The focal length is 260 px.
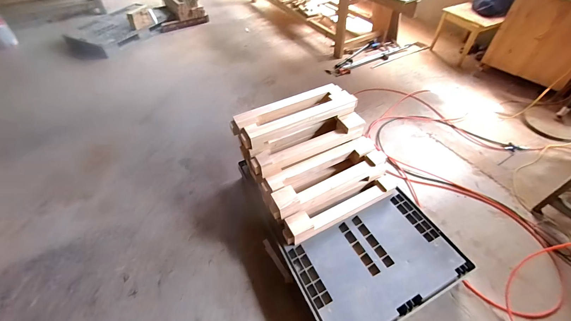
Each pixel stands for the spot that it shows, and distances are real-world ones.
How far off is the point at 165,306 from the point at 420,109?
2.153 meters

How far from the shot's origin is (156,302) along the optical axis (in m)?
1.315

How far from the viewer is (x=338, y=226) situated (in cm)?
138.2

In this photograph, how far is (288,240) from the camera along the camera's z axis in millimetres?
1293

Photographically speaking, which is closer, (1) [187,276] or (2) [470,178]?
(1) [187,276]

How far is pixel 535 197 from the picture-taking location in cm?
146.6

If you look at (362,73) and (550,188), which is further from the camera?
(362,73)

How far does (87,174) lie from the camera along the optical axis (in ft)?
5.958

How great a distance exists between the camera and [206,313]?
126.4cm

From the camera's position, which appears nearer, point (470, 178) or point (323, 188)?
point (323, 188)

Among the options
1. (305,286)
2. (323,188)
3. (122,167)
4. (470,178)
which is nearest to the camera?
(305,286)

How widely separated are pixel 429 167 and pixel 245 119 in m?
1.276

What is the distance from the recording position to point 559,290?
3.931 feet

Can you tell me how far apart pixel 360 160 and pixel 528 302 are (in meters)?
0.981

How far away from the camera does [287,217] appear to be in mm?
1309

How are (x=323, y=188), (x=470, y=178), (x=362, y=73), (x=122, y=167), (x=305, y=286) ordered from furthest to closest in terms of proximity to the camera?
1. (x=362, y=73)
2. (x=122, y=167)
3. (x=470, y=178)
4. (x=323, y=188)
5. (x=305, y=286)

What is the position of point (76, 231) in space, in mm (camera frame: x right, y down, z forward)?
(-1275, 433, 1590)

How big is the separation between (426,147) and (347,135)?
0.756 m

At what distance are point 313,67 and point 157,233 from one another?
6.593 feet

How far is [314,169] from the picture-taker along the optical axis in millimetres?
1456

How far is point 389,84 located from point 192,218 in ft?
6.406

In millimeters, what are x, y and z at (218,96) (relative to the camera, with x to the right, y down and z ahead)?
(-625, -599, 2455)

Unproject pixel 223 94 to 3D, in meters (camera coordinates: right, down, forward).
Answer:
(-0.588, -0.625, 2.480)
